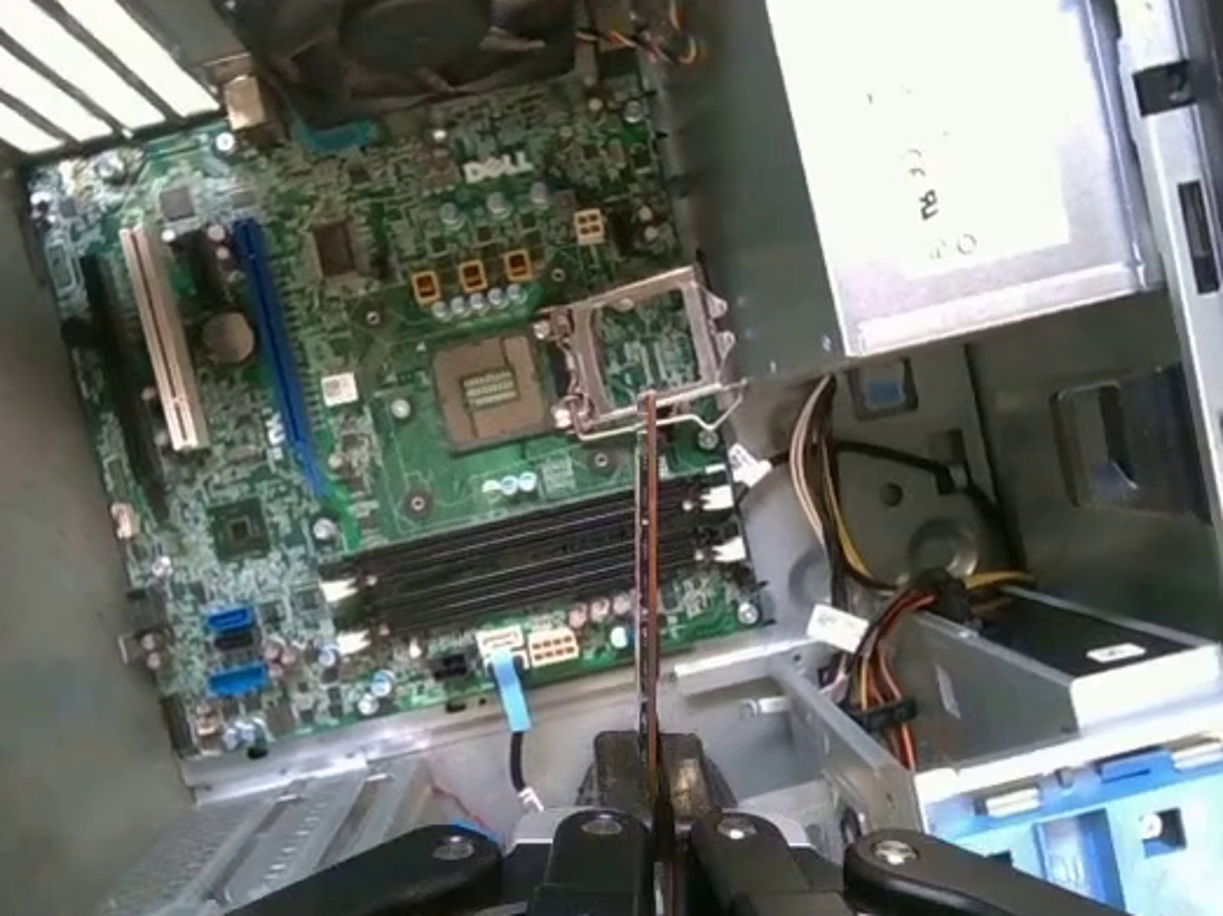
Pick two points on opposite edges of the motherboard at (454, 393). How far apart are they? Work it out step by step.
Real size ~ 25.1 cm
Edges: (102, 467), (728, 336)
Size in the image = sqrt((728 - 102)**2 + (467 - 336)**2) = 640 px
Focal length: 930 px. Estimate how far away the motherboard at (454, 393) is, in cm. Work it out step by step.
Depth = focal length * real size / size in the image = 930 * 25.1 / 640 = 36.5 cm
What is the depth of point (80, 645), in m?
0.33
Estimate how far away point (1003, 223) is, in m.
0.23
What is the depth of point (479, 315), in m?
0.37
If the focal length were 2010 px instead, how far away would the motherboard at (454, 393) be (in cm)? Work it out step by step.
Depth = focal length * real size / size in the image = 2010 * 25.1 / 640 = 78.8 cm
